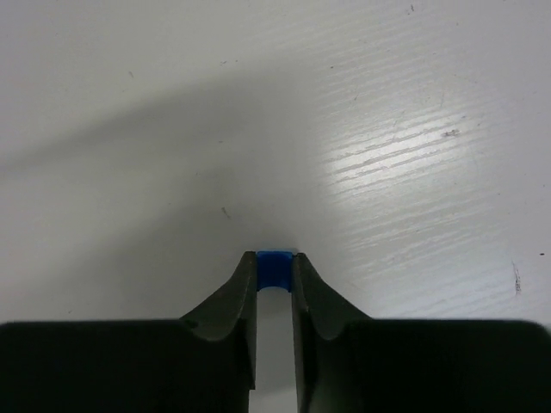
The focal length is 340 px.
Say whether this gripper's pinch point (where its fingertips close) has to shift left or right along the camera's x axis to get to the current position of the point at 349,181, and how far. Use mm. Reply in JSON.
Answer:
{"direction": "right", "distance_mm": 32}

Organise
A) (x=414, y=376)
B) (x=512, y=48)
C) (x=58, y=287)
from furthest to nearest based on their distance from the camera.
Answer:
(x=58, y=287)
(x=512, y=48)
(x=414, y=376)

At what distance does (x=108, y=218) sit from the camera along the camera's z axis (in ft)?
0.50

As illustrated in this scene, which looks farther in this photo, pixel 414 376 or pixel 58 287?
pixel 58 287

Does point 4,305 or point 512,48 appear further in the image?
point 4,305

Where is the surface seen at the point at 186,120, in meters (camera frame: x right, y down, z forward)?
(-0.040, -0.038, 0.143)

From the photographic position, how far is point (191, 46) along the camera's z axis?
0.14 meters

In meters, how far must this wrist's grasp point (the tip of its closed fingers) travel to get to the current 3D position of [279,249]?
0.005

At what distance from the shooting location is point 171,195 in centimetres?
14.9

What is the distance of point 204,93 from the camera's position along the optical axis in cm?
14.1

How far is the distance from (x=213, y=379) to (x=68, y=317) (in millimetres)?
142

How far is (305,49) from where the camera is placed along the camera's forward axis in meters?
0.14

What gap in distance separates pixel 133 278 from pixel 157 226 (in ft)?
0.09

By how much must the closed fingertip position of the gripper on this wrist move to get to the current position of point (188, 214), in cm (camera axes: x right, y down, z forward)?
(-3.9, -2.0, 0.1)

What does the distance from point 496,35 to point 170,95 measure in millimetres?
135

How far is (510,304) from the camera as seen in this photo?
0.15 meters

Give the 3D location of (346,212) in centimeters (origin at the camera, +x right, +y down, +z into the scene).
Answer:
(2.8, 0.1, 14.8)

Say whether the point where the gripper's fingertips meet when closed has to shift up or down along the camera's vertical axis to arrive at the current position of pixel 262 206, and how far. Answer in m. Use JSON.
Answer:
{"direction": "up", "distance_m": 0.023}

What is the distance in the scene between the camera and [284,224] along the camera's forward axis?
149 millimetres

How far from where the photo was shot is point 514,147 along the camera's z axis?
141 mm

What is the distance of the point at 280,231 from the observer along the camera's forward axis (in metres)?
0.15

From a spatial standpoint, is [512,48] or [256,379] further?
[256,379]

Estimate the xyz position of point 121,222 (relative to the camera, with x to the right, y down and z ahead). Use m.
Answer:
(-0.072, 0.005, 0.151)

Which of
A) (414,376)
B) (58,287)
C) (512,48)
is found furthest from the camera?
(58,287)

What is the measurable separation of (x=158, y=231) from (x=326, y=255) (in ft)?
0.25

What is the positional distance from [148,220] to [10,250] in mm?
67

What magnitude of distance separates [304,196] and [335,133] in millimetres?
30
